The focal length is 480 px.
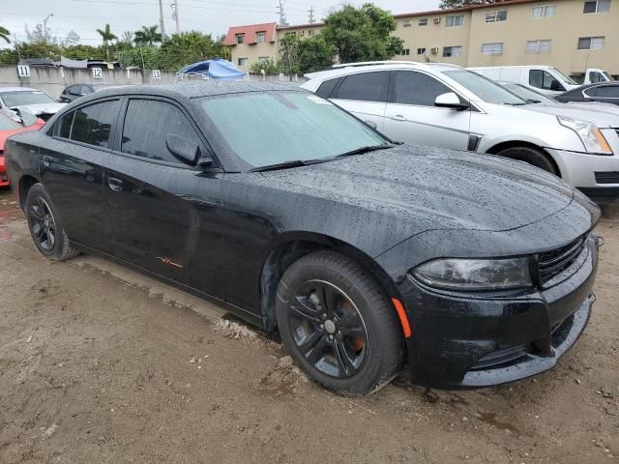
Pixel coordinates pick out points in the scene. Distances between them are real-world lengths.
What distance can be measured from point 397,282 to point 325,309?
0.49 metres

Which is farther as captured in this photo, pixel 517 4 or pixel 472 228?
pixel 517 4

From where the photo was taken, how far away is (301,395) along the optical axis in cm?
250

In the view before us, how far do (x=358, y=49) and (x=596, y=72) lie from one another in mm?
17596

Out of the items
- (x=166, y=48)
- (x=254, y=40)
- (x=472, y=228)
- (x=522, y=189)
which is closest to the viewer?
(x=472, y=228)

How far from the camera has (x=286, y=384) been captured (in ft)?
8.51

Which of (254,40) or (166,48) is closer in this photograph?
(166,48)

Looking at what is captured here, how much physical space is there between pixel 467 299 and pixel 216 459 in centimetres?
129

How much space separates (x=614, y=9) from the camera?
31422mm

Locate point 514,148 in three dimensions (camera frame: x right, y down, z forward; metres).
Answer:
(2.20, -0.90, 5.14)

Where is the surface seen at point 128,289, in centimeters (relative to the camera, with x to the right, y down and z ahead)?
(-147, 47, 386)

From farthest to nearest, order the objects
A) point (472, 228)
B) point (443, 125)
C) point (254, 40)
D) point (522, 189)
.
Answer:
1. point (254, 40)
2. point (443, 125)
3. point (522, 189)
4. point (472, 228)

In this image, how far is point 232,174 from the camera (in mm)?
2693

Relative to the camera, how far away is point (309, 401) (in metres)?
2.45

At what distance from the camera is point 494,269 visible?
1989 mm

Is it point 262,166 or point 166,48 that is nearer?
point 262,166

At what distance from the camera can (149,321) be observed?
3.34 meters

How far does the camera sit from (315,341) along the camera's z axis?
2.51m

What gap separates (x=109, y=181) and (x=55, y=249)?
1446 mm

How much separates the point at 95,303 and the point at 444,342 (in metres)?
2.73

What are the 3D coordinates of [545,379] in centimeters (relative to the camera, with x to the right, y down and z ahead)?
(127, 79, 256)

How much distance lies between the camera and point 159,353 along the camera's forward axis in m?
2.94

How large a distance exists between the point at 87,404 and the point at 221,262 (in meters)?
1.01
